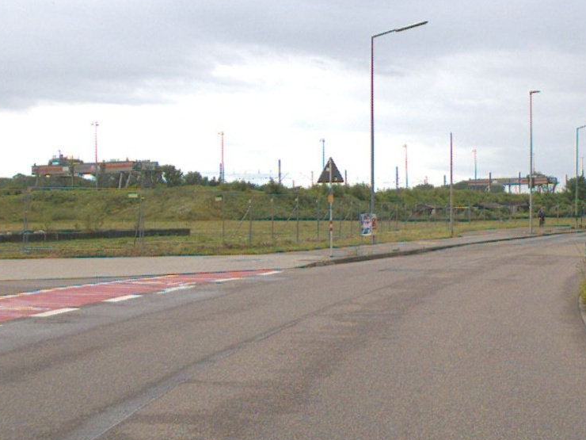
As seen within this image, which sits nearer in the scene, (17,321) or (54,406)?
(54,406)

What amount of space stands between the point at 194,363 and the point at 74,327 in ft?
13.5

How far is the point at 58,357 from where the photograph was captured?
1260 centimetres

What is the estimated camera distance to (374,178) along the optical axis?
53.6 metres

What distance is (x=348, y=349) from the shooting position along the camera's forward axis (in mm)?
13118

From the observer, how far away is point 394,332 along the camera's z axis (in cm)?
1490

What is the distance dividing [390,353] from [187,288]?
9.98m

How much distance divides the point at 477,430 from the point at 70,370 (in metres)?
4.57

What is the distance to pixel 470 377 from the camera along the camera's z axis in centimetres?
1102

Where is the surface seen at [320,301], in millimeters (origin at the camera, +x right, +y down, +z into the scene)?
(421, 1190, 19690)

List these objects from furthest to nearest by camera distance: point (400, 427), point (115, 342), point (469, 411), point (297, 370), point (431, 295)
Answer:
point (431, 295) → point (115, 342) → point (297, 370) → point (469, 411) → point (400, 427)

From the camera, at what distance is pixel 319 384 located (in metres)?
10.6

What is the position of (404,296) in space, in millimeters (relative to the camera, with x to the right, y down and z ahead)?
(1780, 1171, 20452)

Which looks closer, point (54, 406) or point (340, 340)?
point (54, 406)

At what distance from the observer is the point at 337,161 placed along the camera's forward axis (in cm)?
3872

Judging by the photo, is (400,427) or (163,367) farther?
(163,367)

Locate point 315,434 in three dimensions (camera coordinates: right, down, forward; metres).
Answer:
(0.15, 1.31, 8.26)

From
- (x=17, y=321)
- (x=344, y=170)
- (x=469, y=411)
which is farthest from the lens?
(x=344, y=170)

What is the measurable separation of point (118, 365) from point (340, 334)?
11.1 feet

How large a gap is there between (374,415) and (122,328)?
696cm

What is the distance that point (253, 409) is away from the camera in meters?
9.33

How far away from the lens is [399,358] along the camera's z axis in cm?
1228

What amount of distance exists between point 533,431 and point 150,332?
741 cm
